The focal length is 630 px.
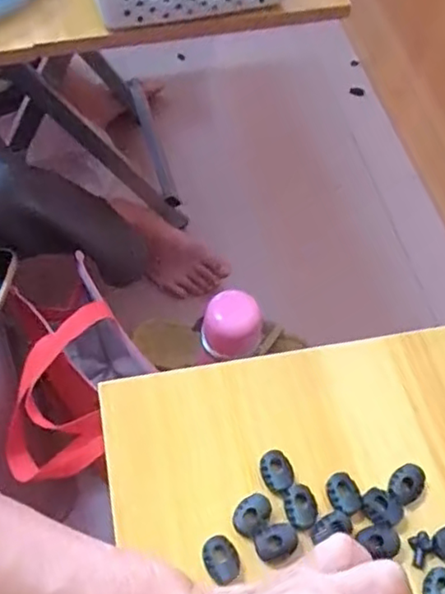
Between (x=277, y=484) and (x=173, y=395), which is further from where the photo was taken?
(x=173, y=395)

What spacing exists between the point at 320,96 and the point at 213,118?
24.8cm

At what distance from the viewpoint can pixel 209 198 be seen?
1.65 meters

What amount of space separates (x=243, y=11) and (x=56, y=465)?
1.433 ft

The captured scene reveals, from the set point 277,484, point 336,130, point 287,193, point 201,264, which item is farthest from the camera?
point 287,193

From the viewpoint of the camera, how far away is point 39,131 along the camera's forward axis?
2.819 ft

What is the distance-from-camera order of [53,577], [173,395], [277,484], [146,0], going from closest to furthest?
[53,577]
[277,484]
[173,395]
[146,0]

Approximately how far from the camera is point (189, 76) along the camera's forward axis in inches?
53.43

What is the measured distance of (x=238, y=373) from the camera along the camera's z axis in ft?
1.27

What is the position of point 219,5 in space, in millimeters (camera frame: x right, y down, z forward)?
(-3, -251, 540)

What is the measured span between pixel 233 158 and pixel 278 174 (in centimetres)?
12.3

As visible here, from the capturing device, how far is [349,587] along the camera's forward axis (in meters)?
0.28

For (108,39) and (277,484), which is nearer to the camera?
(277,484)

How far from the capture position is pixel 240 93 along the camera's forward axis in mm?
1414

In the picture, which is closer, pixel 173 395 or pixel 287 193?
pixel 173 395

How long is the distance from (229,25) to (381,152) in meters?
1.01

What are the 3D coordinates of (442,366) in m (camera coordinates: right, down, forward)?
(0.139, 0.044, 0.404)

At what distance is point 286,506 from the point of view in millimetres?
340

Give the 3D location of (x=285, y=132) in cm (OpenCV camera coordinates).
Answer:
(15.1, -39.3, 150.7)

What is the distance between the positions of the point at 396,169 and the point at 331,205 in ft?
0.62

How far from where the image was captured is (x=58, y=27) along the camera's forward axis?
55.5 cm

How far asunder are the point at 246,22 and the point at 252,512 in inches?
17.27

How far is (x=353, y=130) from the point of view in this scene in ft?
4.81
